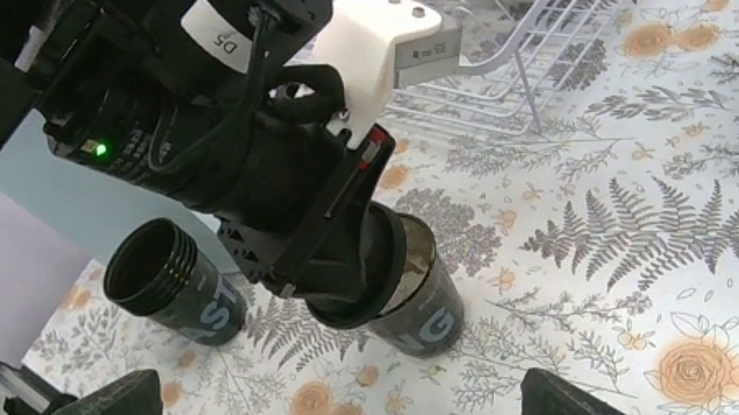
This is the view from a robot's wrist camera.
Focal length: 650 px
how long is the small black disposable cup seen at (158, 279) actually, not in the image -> 13.6 cm
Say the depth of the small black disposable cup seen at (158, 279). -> 55.2 cm
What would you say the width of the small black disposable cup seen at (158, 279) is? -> 7.1 cm
